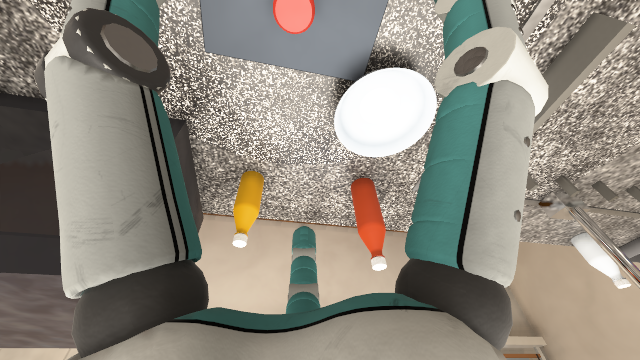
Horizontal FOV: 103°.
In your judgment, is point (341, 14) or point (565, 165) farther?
point (565, 165)

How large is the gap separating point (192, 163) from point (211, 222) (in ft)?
5.620

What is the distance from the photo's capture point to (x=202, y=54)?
1.369 ft

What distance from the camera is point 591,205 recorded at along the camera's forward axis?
753 millimetres

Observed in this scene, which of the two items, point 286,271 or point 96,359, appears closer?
point 96,359

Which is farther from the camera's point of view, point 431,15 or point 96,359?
point 431,15

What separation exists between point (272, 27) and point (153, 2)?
0.363 m

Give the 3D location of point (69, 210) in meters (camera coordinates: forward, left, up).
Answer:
(0.040, 0.039, -0.005)

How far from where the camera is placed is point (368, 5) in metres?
0.366

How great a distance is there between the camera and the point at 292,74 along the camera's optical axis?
44.6 centimetres

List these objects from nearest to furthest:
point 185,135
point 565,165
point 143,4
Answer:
1. point 143,4
2. point 185,135
3. point 565,165

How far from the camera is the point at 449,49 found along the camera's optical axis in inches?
2.63

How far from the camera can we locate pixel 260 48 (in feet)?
1.316

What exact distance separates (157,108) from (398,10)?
0.436 metres

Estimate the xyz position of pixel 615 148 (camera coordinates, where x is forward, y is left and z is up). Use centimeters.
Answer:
(59.8, -68.9, 7.3)

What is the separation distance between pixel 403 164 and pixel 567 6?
36.1 cm

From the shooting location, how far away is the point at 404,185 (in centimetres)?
65.9

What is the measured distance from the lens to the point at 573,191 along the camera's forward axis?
623 millimetres

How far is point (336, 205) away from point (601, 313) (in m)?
2.141

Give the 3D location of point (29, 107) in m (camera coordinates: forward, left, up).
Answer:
(0.435, 0.493, 0.123)

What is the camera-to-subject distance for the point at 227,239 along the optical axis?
204.1 centimetres

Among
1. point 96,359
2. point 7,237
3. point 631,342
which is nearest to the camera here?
point 96,359

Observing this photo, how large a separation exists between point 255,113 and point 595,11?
574 millimetres
